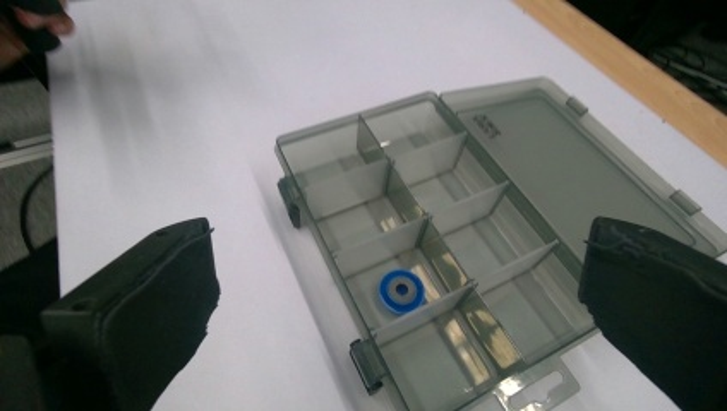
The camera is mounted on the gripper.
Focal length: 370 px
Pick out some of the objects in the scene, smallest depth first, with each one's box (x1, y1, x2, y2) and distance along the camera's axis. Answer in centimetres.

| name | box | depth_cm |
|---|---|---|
| blue ring | [379, 269, 425, 315] | 23.0 |
| gray plastic compartment box | [276, 79, 727, 409] | 25.2 |

